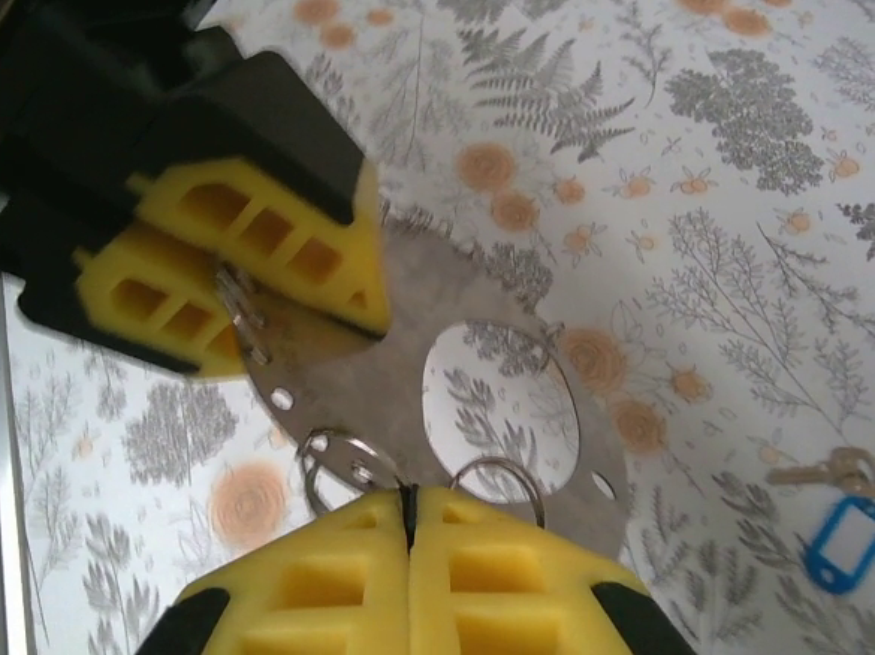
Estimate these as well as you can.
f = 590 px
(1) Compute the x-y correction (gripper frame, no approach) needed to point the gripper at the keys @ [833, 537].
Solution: 0.203 metres right; 0.145 metres down
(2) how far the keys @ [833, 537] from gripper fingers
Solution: Around 0.279 metres
